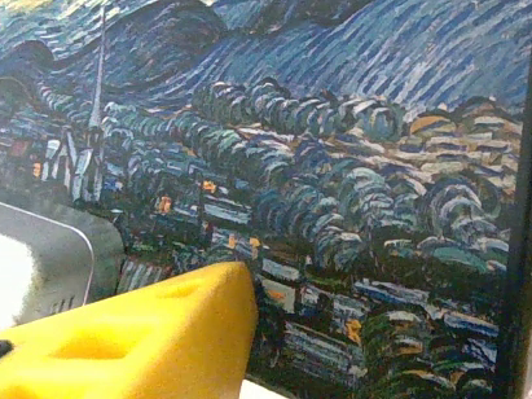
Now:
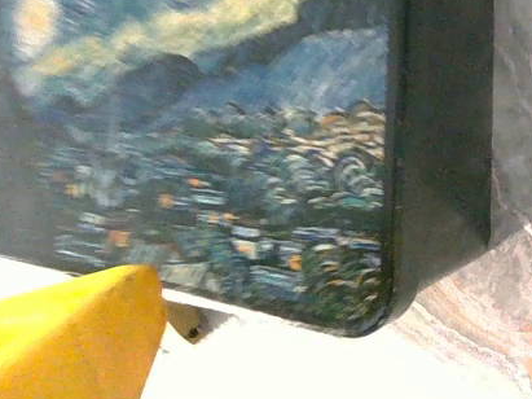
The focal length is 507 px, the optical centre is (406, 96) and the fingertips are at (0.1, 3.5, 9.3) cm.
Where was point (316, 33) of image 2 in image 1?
out of view
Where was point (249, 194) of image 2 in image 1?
[289, 217]
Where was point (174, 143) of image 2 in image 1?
[181, 125]
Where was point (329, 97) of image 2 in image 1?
[428, 87]
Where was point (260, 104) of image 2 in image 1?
[316, 85]
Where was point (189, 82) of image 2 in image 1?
[209, 41]
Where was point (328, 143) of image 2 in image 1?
[421, 157]
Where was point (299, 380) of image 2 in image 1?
out of view
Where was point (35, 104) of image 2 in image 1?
out of view
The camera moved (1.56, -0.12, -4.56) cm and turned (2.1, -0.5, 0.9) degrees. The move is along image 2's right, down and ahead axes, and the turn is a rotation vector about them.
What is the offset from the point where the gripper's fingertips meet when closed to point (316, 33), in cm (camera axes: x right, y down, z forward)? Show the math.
Same point in image 1: out of view, so can't triangulate
Depth ≈ 13.0 cm
Right of the camera = (x − centre x) × depth ÷ focal length = (316 − 406) × 13.0 ÷ 507 = -2.3 cm
Down from the camera = (y − centre y) × depth ÷ focal length = (33 − 96) × 13.0 ÷ 507 = -1.6 cm
From the fingertips = (right, down, depth) − fingertips = (-2.3, -1.6, 13.0) − (0.1, 3.5, 9.3) = (-2.4, -5.1, 3.7) cm
Is that point where the fingertips would close? no
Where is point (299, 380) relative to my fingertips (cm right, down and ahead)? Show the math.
Same point in image 1: out of view, so can't triangulate
Depth ≈ 22.3 cm
Right of the camera = (x − centre x) × depth ÷ focal length = (299 − 406) × 22.3 ÷ 507 = -4.7 cm
Down from the camera = (y − centre y) × depth ÷ focal length = (380 − 96) × 22.3 ÷ 507 = 12.5 cm
From the fingertips = (right, down, depth) − fingertips = (-4.7, 12.5, 22.3) − (0.1, 3.5, 9.3) = (-4.8, 9.0, 13.0) cm
Is that point where the fingertips would close? no
